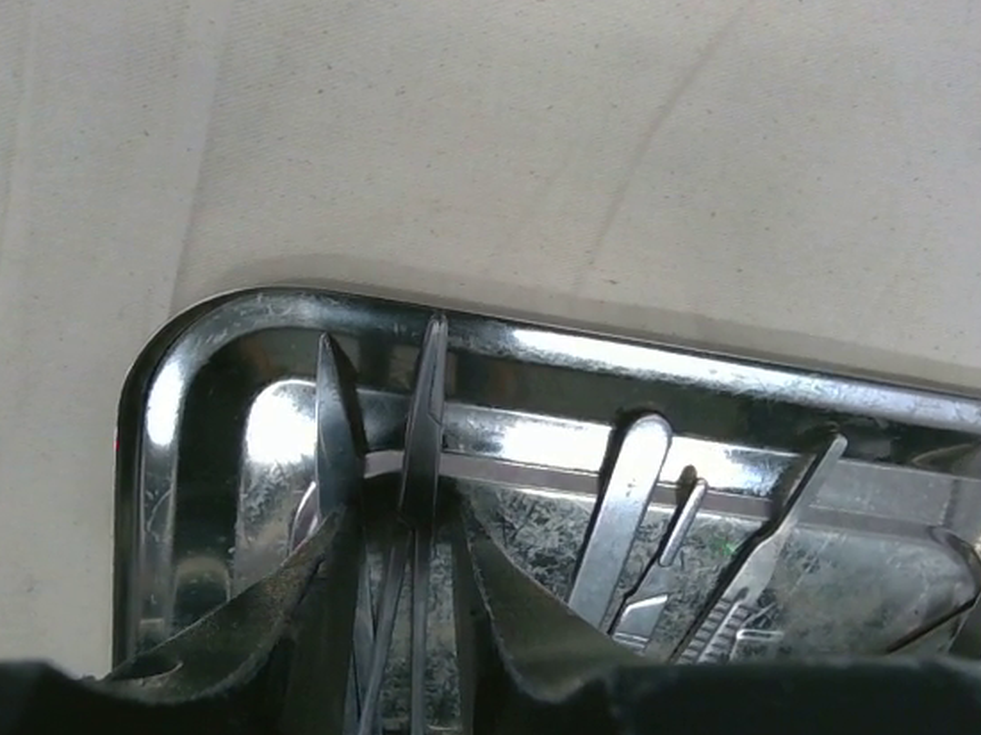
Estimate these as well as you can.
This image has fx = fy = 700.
Which side of the fingers is the small rectangular shiny steel tray at <894, 541> on, and how far over? A rough figure will do.
0.12 metres to the right

